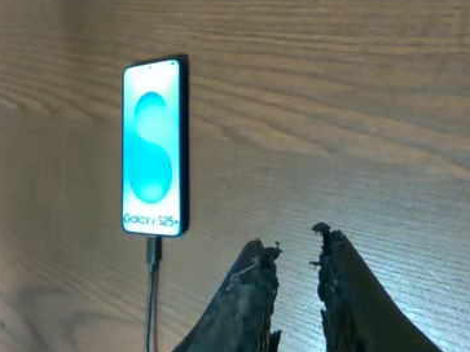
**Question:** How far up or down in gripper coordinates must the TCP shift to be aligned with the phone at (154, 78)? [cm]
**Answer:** down by 5.5 cm

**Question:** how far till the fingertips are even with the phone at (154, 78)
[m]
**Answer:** ~0.297 m

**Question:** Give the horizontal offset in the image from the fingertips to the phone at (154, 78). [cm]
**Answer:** left by 12.0 cm

